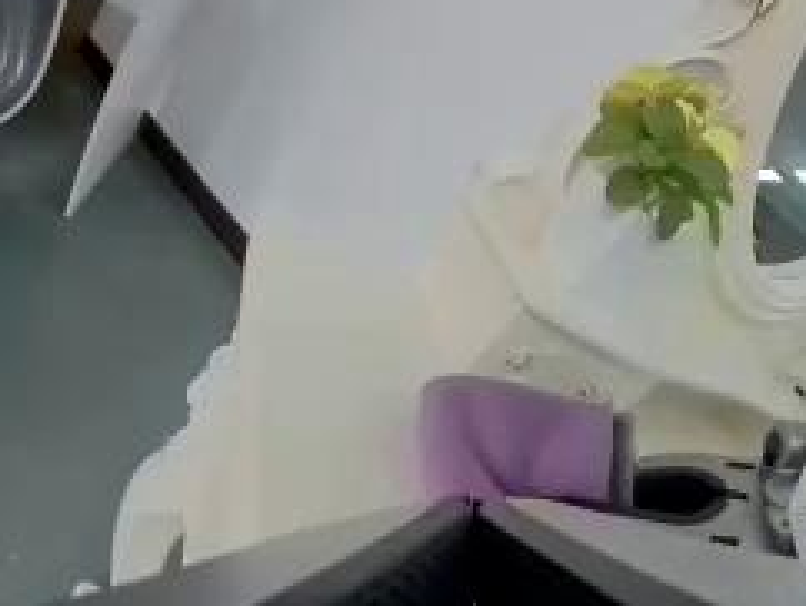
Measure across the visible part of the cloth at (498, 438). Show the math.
Actual size ≈ 11.2 cm
Endpoints: (416, 433), (632, 448)
Apparent size = √((632 − 416)² + (448 − 433)²) = 217 px
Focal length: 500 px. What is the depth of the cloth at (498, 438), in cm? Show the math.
Distance = focal length × actual size / apparent size = 500 × 11.2 / 217 = 25.8 cm
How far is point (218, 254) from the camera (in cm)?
151.0
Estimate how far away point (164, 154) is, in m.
1.614
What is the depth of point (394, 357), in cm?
31.0
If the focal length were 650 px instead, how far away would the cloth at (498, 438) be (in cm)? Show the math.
Distance = focal length × actual size / apparent size = 650 × 11.2 / 217 = 33.5 cm
